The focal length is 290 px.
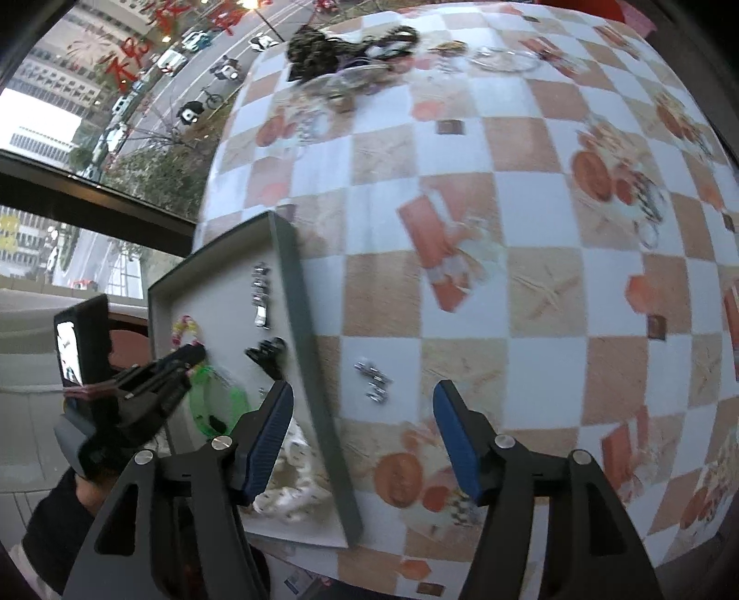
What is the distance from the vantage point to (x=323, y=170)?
25.0 centimetres

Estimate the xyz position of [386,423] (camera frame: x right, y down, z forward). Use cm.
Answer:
(1.8, 8.3, 20.7)

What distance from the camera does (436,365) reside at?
198mm

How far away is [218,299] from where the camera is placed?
27.2cm

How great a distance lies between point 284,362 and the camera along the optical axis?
23.7 cm

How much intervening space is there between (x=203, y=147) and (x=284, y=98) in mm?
2122

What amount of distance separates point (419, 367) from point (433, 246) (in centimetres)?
9.1

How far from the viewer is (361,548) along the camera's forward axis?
19.9 centimetres

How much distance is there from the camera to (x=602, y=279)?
15.5 cm

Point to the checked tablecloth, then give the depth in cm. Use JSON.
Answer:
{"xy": [530, 240], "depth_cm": 17.9}

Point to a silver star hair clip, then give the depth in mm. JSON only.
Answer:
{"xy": [260, 295], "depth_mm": 251}

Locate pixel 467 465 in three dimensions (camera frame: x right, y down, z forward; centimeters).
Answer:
(3.0, 4.3, 6.9)

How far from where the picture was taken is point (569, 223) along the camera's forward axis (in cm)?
16.8

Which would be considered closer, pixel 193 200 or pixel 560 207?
pixel 560 207

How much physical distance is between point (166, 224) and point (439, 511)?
0.822 metres

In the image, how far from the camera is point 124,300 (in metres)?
1.657

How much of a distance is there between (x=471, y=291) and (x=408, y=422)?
10.6cm

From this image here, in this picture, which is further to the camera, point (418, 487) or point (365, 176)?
point (365, 176)

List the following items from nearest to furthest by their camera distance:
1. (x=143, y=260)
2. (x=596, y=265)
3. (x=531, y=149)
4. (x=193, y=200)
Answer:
1. (x=596, y=265)
2. (x=531, y=149)
3. (x=193, y=200)
4. (x=143, y=260)

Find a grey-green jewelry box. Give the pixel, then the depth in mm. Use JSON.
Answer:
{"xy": [295, 295], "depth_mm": 222}
